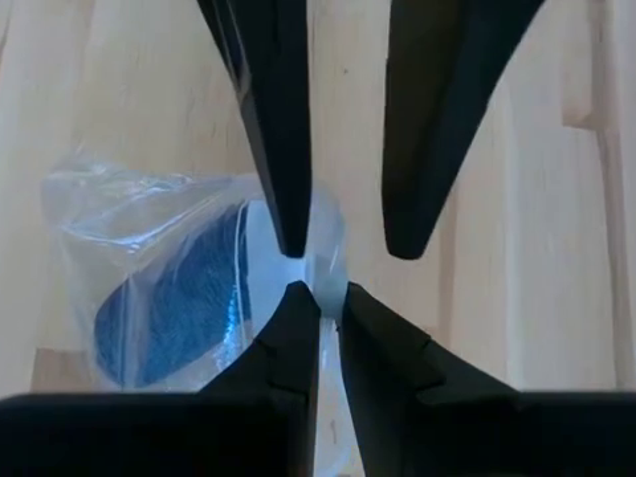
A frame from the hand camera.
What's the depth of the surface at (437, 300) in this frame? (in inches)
about 10.4 in
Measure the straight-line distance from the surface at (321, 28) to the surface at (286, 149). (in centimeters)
about 22.3 cm
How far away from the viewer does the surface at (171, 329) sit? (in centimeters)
about 22.6 cm
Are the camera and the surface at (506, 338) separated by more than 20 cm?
yes
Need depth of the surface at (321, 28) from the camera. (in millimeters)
about 275 mm
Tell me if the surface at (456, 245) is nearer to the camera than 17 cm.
no
